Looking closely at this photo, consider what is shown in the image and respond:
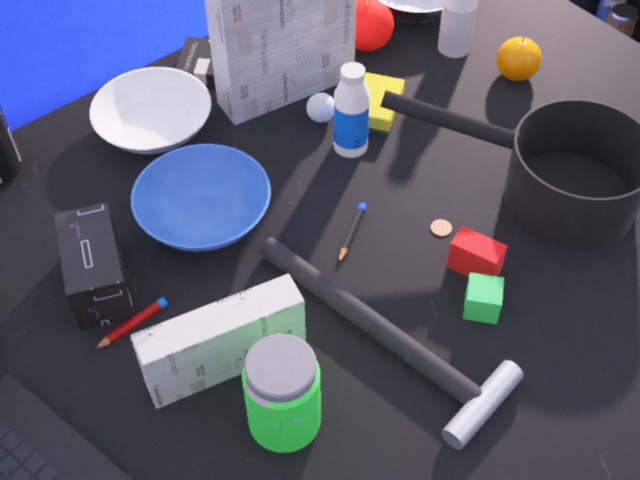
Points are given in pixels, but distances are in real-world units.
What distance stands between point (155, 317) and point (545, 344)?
1.457 ft

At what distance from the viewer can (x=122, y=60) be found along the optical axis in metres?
2.54

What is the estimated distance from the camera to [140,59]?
2546mm

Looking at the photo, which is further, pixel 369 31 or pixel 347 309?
pixel 369 31

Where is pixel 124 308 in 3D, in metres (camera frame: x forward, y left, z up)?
(0.981, 0.221, -0.077)

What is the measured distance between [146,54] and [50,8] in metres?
0.40

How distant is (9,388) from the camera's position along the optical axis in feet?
3.05

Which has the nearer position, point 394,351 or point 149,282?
point 394,351

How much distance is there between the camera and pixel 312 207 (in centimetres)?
110.4

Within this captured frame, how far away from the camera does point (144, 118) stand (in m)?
1.20

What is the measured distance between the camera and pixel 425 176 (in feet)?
3.73

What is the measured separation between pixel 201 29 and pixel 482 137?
175.1 cm

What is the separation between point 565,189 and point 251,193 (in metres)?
0.40

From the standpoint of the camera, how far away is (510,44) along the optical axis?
1.22 metres

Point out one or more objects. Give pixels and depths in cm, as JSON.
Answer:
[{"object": "coin", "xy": [441, 228], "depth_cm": 107.9}, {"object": "bottle", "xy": [351, 112], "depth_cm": 109.6}]

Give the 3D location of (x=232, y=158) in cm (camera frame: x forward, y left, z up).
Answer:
(110.7, 11.1, 10.4)

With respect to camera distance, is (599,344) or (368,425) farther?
(599,344)

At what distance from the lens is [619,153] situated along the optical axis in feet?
3.65
